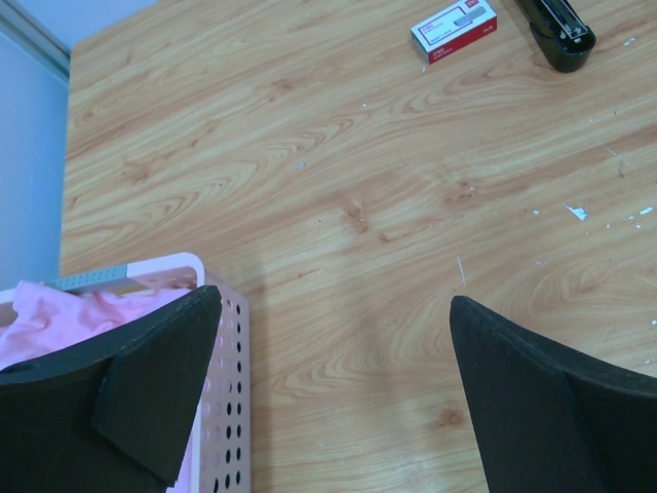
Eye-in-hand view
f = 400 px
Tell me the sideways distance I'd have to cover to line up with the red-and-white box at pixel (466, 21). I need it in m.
right by 0.114 m

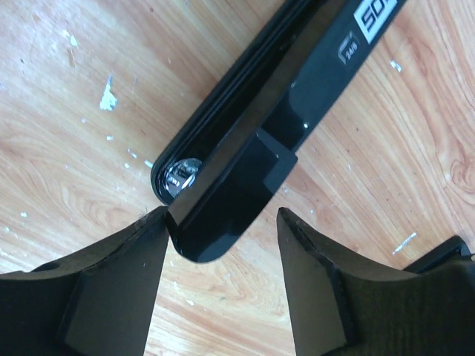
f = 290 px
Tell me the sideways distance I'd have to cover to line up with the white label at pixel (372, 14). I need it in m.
right by 0.059 m

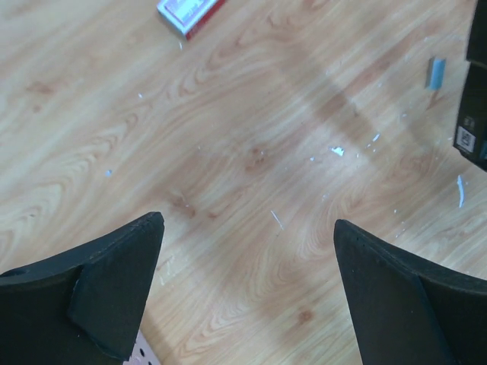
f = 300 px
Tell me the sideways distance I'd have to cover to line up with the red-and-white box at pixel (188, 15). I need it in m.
left by 0.062 m

